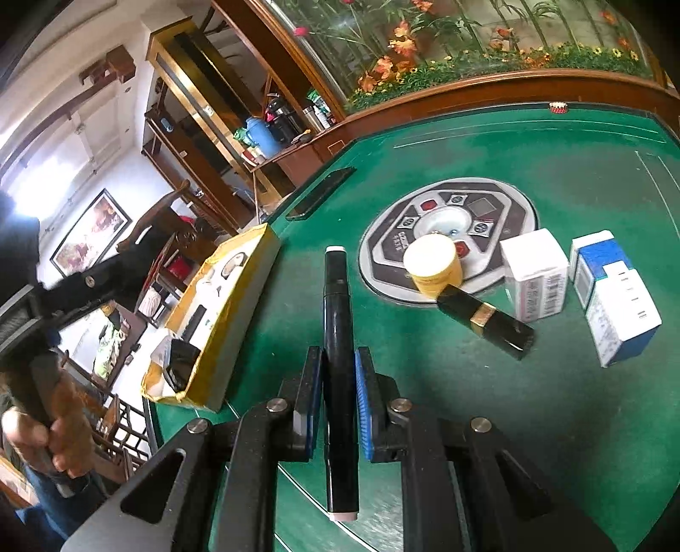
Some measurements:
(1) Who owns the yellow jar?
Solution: I can't tell from the photo who owns it.
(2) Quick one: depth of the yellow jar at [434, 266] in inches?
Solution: 6.9
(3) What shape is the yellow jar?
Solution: It is a short cylinder.
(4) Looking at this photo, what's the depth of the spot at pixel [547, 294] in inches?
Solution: 4.6
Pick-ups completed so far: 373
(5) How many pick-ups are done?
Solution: 373 pick-ups are done.
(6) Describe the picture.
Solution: A gripper holds a slim black pen-like object above a green table with small boxes, a yellow jar and a central control panel on it.
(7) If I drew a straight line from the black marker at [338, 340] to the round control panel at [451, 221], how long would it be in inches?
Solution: 7.6
